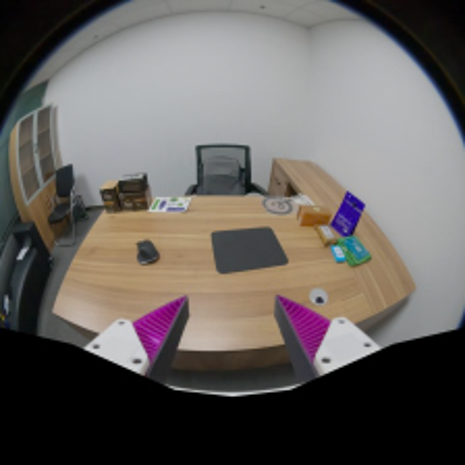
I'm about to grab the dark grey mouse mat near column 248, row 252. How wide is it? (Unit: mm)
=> Probably around 245 mm.
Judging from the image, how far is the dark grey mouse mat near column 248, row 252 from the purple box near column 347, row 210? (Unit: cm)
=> 51.2 cm or so.
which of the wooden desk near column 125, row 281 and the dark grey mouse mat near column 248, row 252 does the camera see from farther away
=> The dark grey mouse mat sits farther back.
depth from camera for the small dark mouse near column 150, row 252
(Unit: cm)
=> The camera is 57.8 cm from the small dark mouse near column 150, row 252.
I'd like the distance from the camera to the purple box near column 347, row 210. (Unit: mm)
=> 718 mm from the camera.
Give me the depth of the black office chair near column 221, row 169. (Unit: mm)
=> It's about 1242 mm away.
